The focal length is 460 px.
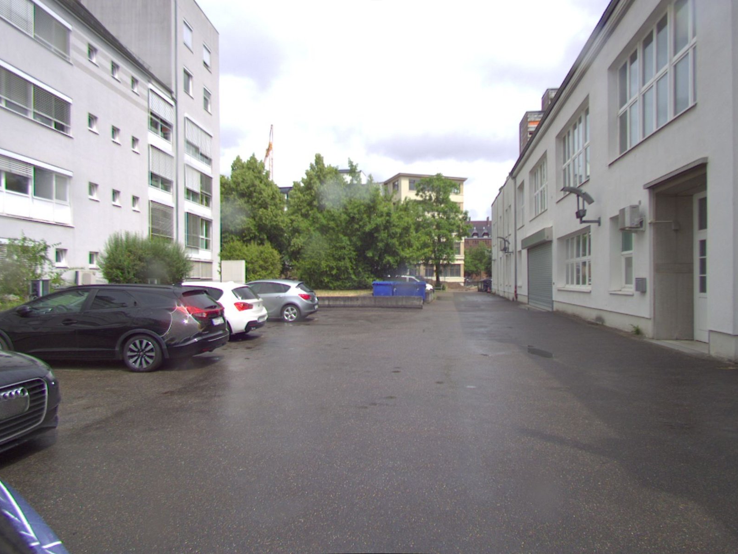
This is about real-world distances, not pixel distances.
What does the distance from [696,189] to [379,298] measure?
1350cm

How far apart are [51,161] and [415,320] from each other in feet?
51.7

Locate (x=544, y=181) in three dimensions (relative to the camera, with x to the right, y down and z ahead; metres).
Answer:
(9.07, -4.79, 23.63)

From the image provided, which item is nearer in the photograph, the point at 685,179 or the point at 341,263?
the point at 685,179

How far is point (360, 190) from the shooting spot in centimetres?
3035

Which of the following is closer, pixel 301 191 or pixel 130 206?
pixel 130 206

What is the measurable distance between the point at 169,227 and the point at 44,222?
32.9ft

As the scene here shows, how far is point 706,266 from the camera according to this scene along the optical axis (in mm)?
9939

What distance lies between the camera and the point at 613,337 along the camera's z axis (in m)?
11.1

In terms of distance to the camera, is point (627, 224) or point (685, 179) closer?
point (685, 179)

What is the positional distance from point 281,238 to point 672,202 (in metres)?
38.9

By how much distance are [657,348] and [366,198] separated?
23.2 metres

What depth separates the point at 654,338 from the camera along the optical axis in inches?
415

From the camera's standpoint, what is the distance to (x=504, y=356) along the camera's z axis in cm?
930

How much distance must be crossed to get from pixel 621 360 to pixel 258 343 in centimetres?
792

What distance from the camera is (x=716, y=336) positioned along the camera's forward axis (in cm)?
809

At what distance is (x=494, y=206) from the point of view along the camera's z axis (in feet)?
145

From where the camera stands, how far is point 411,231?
31.1 m

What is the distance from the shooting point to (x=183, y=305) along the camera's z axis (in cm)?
799

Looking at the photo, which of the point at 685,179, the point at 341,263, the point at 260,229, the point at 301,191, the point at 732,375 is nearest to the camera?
the point at 732,375

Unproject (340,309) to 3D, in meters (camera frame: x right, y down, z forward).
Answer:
(-1.33, 1.46, 21.52)

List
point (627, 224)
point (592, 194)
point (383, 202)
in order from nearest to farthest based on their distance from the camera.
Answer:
point (627, 224) → point (592, 194) → point (383, 202)

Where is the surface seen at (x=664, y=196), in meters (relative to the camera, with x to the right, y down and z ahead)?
(6.75, -1.78, 10.35)
